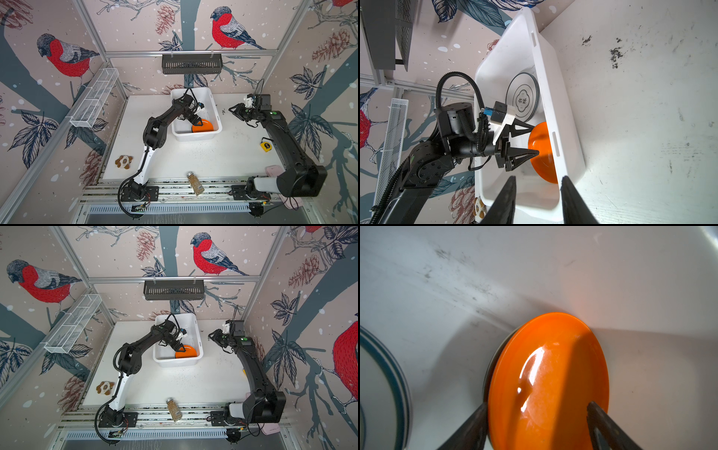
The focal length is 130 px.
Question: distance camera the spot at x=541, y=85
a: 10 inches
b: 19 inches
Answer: a

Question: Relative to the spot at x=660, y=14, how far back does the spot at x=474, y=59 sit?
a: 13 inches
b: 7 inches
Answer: a

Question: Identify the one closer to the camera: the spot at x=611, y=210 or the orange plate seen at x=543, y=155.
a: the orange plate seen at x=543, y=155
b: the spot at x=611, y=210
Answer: b

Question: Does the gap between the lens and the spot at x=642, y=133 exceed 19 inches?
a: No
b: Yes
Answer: a

